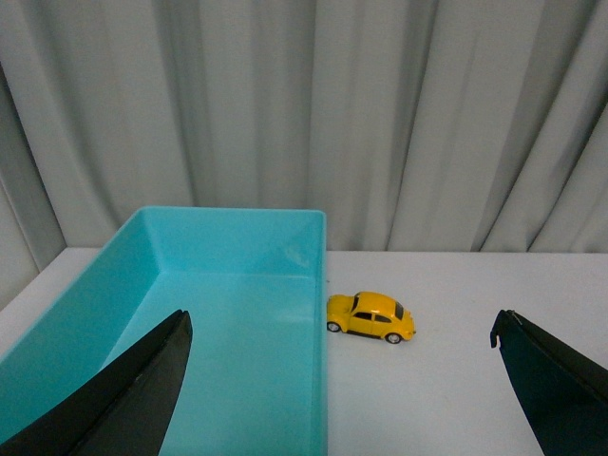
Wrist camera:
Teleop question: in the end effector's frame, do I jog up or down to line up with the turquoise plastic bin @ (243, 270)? down
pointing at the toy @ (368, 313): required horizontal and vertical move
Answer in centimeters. 6.3 cm to the right, then 21.8 cm down
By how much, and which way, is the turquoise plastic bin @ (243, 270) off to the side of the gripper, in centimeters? 9.1 cm to the left
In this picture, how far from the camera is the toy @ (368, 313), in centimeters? about 42.0 cm
